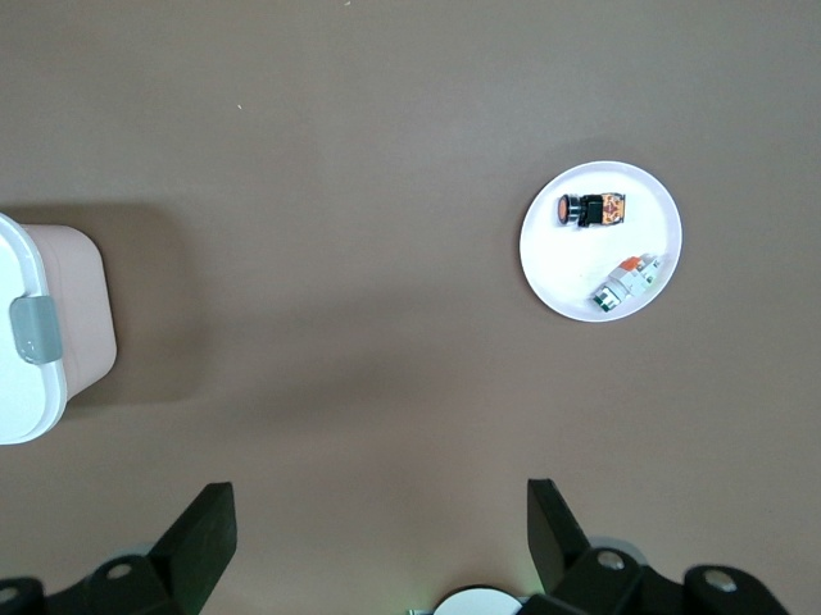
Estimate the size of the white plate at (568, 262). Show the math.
Real size ≈ 18.5 cm
Edge pixels: (520, 241), (680, 241)
Size in the image = 680 - 520 = 160 px
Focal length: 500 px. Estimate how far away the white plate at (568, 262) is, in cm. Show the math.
Depth = focal length × real size / size in the image = 500 × 18.5 / 160 = 57.8 cm
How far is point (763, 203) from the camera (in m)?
0.573
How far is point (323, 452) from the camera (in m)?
0.653
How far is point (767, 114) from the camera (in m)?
0.555
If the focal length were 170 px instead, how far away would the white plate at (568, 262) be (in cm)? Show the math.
Depth = focal length × real size / size in the image = 170 × 18.5 / 160 = 19.7 cm
